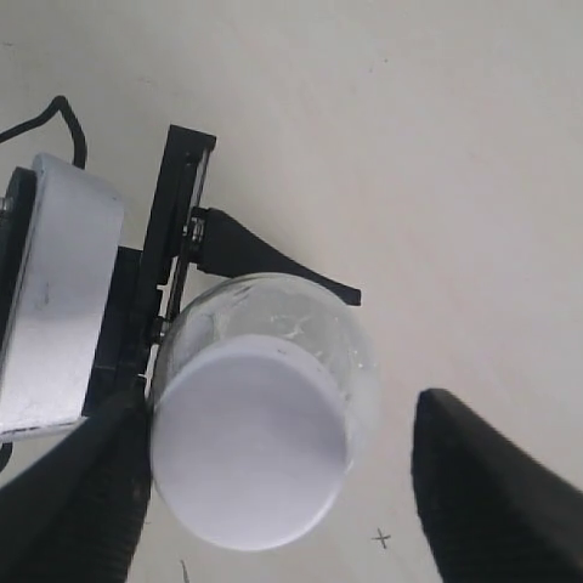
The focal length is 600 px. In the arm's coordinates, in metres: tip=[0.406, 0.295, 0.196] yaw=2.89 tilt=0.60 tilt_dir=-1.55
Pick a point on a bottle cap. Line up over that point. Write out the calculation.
Bottle cap: at (249, 443)
Going straight down, the gripper lands at: (285, 435)
Error right in the picture: about -0.007 m
Error up in the picture: about -0.002 m
Picture right, in the arm's axes = (cos(yaw), sin(yaw)) = (cos(2.89), sin(2.89)) = (-0.969, 0.249)
Picture up, in the arm's axes = (-sin(yaw), cos(yaw)) = (-0.249, -0.969)
Move = error right * picture right + error up * picture up = -0.007 * (-0.969, 0.249) + (-0.002) * (-0.249, -0.969) = (0.007, 0.000) m
Goal = tip + move = (0.406, 0.295) + (0.007, 0.000) = (0.413, 0.295) m
Distance to move = sqrt(0.007^2 + 0.000^2) = 0.007 m
Lined up before the move (within 0.02 m)? 0.007 < 0.02, so yes
